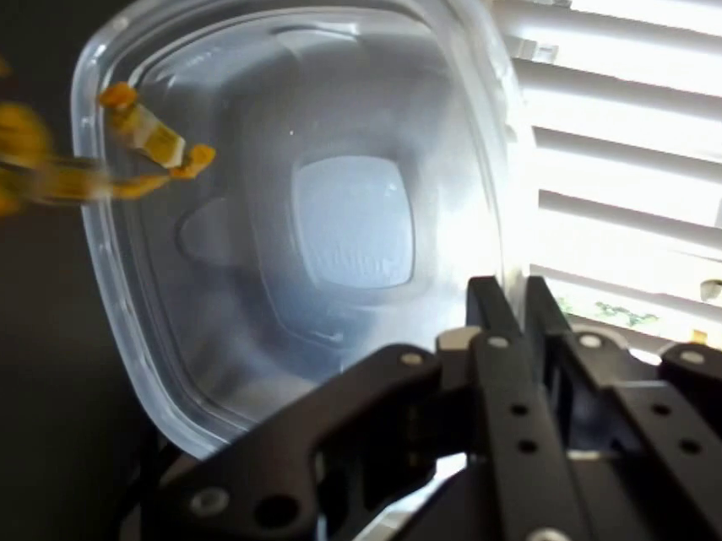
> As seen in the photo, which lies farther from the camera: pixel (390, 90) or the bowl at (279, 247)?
The bowl at (279, 247).
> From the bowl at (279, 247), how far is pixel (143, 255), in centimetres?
4.7 cm.
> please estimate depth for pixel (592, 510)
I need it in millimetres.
82 mm.
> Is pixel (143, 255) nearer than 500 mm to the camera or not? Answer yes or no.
Yes.
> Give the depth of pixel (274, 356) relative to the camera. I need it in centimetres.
23.3 cm.
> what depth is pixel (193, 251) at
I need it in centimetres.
23.1 cm.
